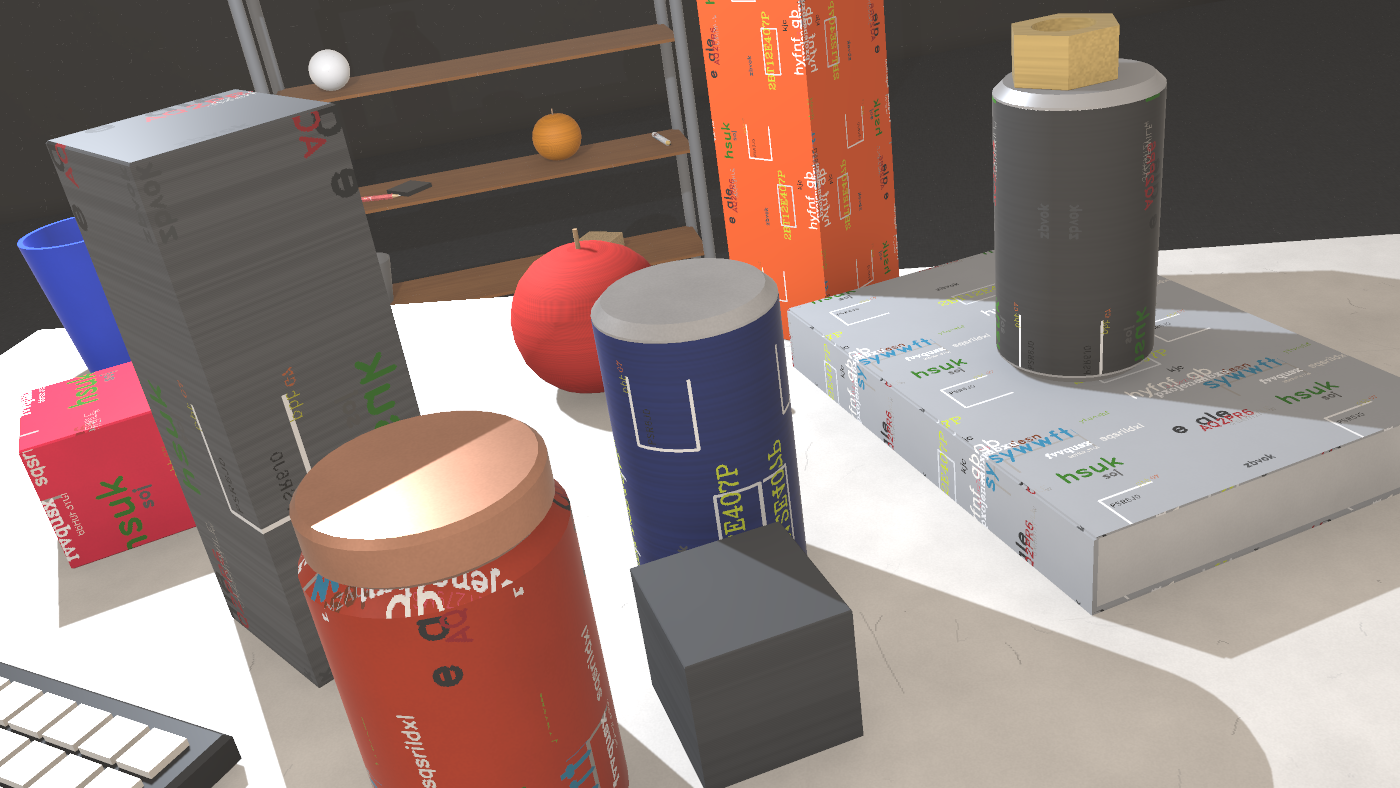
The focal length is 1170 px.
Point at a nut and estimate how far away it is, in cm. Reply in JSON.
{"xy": [1065, 51], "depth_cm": 43.8}
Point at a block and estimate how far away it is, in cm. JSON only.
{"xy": [749, 654], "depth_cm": 34.4}
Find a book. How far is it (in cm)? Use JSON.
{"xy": [1116, 449], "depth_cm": 44.3}
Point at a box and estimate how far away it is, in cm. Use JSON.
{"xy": [243, 320], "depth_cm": 37.7}
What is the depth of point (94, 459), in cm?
51.7
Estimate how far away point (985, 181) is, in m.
2.765
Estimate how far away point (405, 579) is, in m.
0.283
